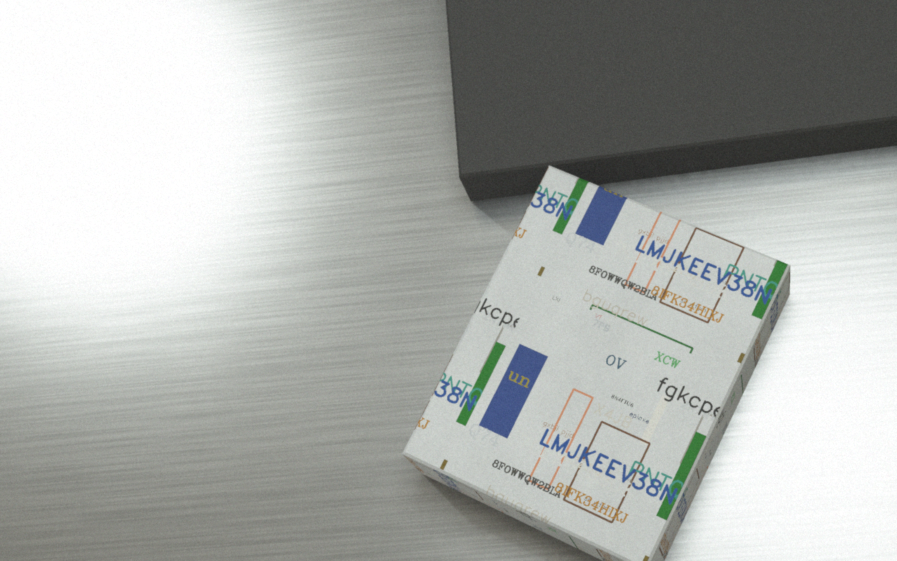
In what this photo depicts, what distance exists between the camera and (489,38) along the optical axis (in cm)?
53.8

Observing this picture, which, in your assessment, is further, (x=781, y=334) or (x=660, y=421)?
(x=781, y=334)

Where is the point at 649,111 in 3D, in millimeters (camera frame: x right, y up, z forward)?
(60, 51, 521)

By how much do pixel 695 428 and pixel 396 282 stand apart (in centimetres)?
11.2

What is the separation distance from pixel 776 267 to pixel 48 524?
0.775 feet

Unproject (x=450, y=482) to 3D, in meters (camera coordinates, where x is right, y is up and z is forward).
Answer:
(0.001, -0.058, 0.504)

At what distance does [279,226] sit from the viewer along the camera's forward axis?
556 millimetres

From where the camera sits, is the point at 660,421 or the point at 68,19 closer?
the point at 660,421

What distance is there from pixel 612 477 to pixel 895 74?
14.6 centimetres

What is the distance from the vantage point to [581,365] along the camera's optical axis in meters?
0.494

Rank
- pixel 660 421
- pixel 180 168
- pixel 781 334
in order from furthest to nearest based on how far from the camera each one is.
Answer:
pixel 180 168 → pixel 781 334 → pixel 660 421

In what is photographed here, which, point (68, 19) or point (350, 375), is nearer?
point (350, 375)

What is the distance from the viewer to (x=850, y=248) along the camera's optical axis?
0.520 metres

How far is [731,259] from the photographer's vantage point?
0.495m

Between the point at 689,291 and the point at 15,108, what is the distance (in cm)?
24.2

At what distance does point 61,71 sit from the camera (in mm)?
588

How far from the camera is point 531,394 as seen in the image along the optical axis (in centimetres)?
49.4

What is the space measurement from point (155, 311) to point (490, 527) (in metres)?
0.130

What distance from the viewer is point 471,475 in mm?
490

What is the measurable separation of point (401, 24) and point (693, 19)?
10.0cm

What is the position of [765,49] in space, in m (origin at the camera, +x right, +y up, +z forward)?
(0.095, 0.069, 0.520)

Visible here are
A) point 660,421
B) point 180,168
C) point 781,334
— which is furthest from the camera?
point 180,168

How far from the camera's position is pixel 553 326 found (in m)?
0.499
